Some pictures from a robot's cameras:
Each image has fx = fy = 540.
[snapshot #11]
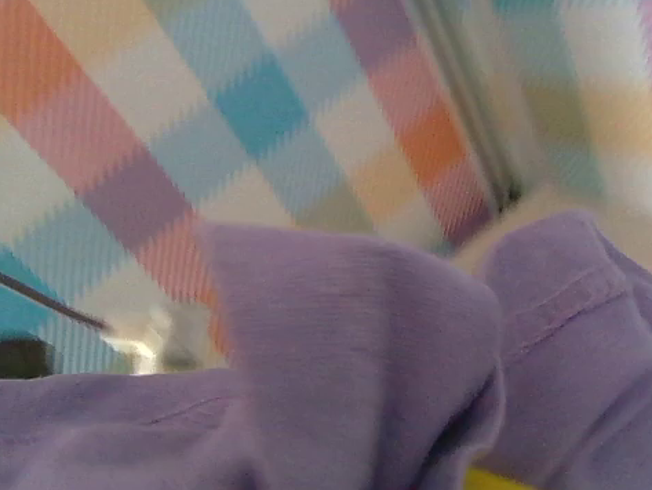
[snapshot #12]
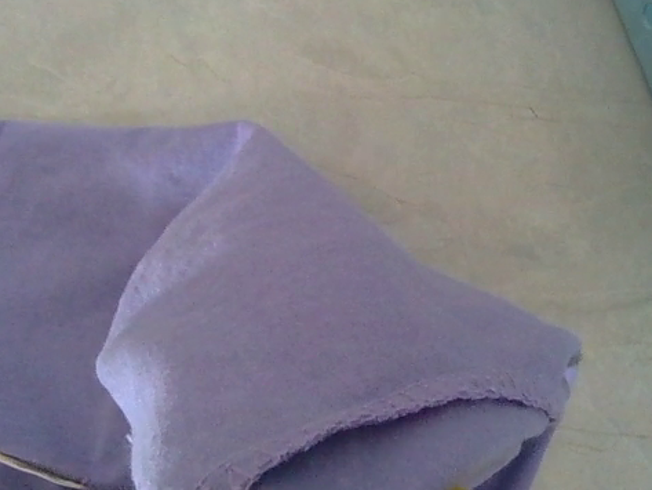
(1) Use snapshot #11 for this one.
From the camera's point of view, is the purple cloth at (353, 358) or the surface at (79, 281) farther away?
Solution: The surface at (79, 281).
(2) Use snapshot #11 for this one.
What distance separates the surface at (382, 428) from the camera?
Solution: 7.4 centimetres.
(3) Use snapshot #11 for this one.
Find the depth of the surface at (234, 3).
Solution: 57.8 centimetres.
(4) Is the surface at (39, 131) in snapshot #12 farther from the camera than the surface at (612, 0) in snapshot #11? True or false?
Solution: False.
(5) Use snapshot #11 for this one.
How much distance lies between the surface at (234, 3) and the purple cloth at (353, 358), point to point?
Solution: 57.9 centimetres.
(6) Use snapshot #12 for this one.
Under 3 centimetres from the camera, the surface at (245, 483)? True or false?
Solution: False.
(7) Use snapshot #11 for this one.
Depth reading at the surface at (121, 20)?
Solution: 53.8 centimetres.
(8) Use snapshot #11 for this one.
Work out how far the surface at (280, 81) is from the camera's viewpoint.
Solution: 62.4 centimetres.
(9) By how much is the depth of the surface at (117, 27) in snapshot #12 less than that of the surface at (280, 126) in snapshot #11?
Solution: 37.9 centimetres.
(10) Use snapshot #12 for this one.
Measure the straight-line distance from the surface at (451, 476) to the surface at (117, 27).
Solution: 25.9 centimetres.
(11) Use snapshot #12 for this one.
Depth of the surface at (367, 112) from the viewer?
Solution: 23.9 centimetres.
